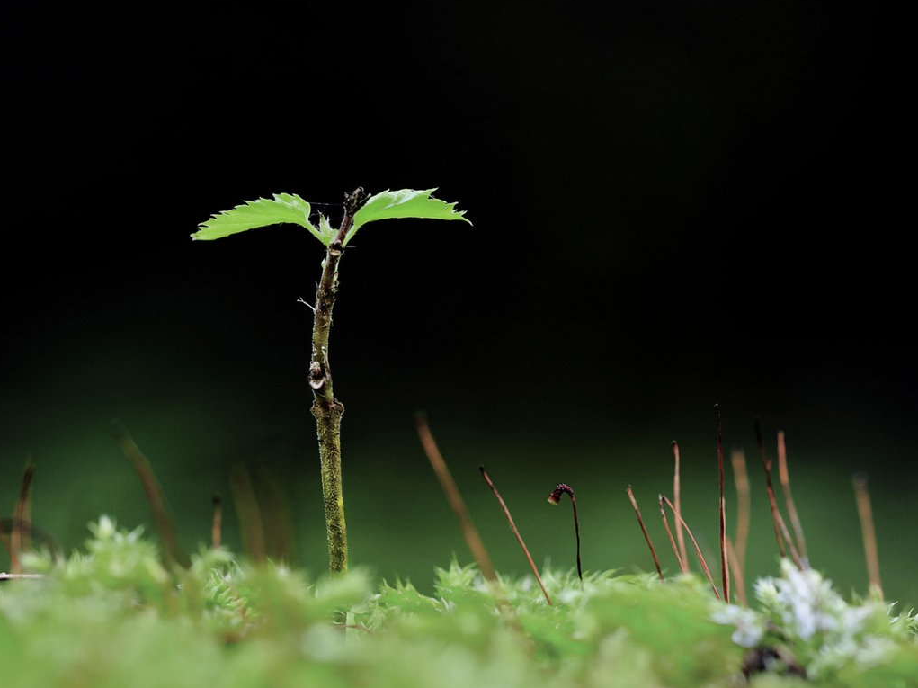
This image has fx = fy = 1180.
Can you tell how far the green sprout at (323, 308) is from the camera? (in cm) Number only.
15.7
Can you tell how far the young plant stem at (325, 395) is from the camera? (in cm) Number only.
15.8
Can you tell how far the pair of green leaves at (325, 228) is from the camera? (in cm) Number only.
16.2
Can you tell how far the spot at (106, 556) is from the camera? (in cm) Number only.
13.9
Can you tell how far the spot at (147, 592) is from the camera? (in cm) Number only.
13.9
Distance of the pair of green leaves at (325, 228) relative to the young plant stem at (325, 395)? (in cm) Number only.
2.3
